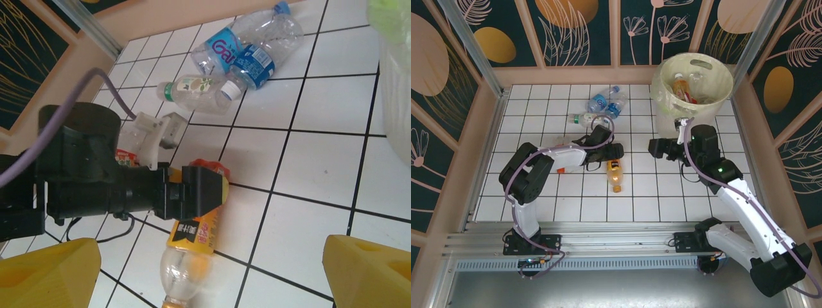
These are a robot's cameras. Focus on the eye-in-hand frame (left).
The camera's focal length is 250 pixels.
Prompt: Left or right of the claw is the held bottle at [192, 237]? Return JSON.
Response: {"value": "left"}

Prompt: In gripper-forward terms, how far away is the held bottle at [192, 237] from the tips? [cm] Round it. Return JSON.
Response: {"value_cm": 17}

